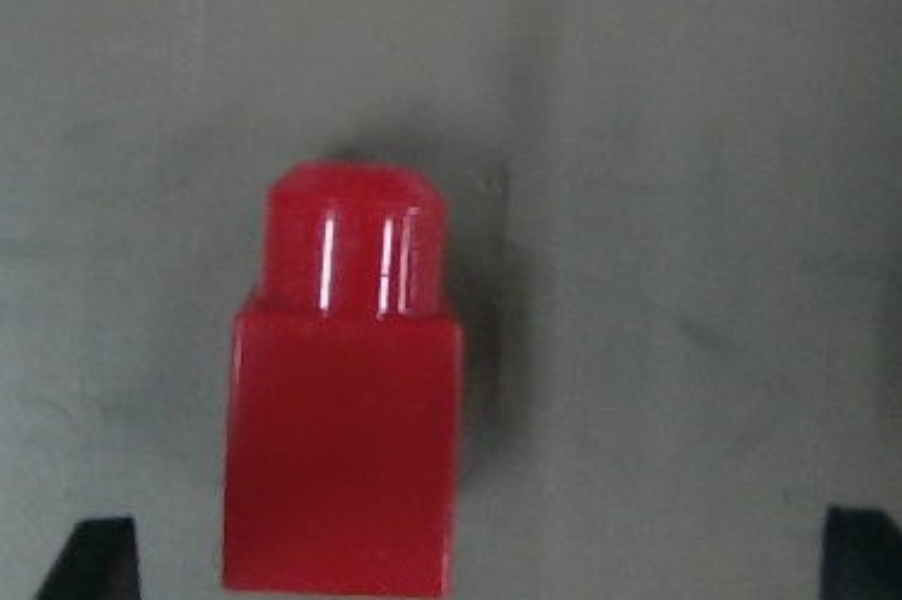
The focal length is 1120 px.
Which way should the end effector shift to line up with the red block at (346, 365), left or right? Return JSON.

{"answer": "left"}

